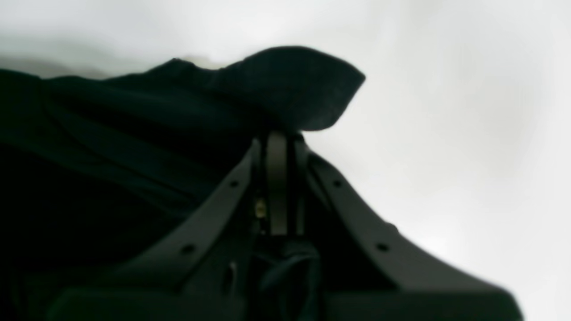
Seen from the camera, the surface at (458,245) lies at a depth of 176 millimeters.
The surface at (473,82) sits 173 millimeters from the camera.
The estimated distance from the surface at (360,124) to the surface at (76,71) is 242 millimeters.
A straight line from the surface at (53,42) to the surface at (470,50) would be 338 millimeters long.
